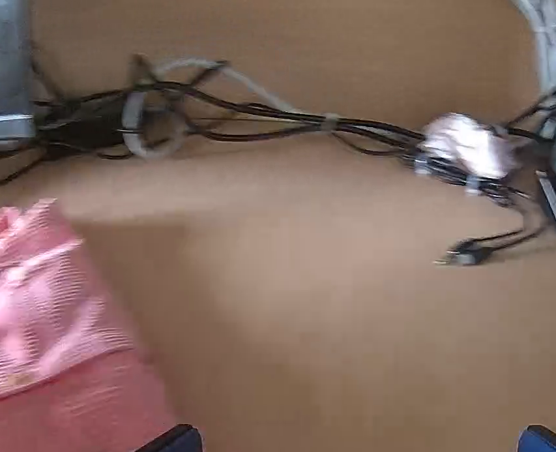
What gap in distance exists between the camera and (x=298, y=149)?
43.2 cm

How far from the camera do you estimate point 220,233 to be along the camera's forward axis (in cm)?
34.2

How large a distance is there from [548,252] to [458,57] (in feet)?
0.629

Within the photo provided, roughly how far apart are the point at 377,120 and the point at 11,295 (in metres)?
0.338

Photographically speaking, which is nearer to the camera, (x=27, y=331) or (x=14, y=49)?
(x=27, y=331)

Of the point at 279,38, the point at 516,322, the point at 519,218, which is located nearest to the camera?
the point at 516,322

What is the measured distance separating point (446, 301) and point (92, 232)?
10.18 inches

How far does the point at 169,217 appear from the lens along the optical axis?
361 millimetres

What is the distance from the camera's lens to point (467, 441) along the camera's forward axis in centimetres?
20.2

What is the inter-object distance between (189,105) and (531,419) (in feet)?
1.279

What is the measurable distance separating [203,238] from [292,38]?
203mm

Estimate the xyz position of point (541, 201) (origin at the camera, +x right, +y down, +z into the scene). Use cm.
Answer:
(20.6, -2.6, 34.5)

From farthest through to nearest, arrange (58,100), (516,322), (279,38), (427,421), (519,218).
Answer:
1. (58,100)
2. (279,38)
3. (519,218)
4. (516,322)
5. (427,421)

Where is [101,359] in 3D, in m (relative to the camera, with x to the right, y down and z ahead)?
(-0.088, 0.061, 0.220)

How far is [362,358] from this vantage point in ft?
0.812

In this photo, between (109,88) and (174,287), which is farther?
(109,88)

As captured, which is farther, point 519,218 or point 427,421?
point 519,218

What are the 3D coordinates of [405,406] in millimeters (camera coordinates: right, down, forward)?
(62, 89, 222)

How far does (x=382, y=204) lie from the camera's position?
362 mm

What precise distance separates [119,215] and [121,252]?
0.048 meters

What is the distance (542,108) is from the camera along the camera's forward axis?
0.368m

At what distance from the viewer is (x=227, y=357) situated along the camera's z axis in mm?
253

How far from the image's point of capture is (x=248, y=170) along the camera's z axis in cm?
40.9
